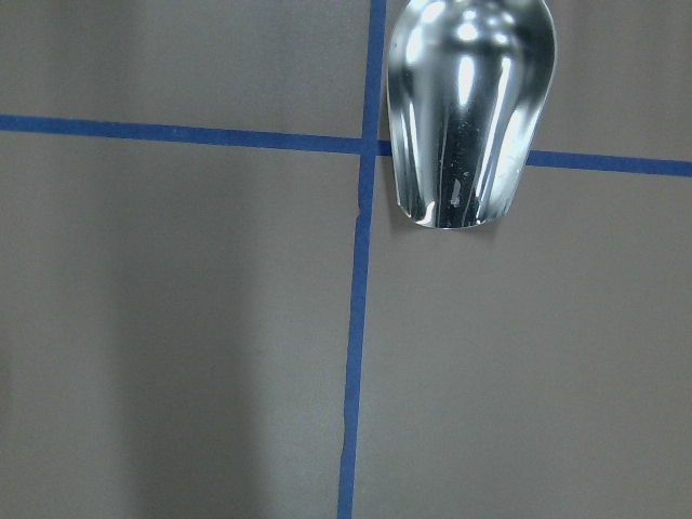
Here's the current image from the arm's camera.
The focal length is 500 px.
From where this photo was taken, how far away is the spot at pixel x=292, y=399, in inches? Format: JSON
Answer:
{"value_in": 13.2}
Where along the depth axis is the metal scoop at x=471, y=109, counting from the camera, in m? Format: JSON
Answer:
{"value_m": 0.295}
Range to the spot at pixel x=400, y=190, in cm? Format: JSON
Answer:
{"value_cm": 31.6}
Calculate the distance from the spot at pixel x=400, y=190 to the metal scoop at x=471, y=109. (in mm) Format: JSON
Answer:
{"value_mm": 64}
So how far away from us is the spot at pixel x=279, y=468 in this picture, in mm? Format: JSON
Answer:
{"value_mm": 338}
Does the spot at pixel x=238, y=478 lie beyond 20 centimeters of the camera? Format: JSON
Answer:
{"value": true}
